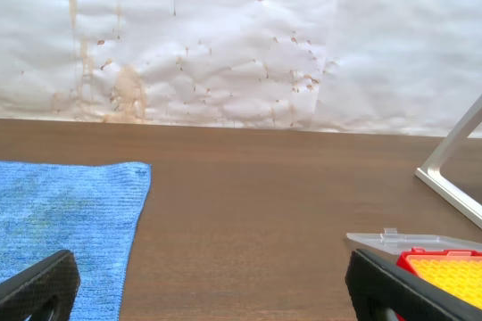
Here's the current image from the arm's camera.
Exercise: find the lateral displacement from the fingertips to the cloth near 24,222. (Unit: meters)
Left by 0.229 meters
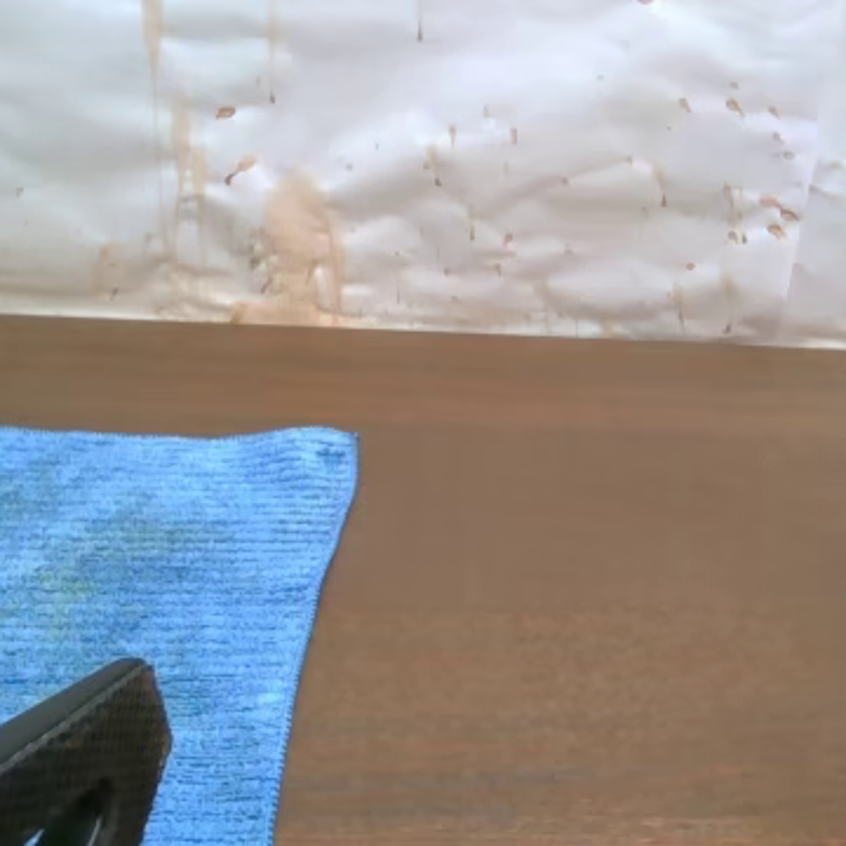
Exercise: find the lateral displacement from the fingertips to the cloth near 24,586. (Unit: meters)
Left by 0.229 meters
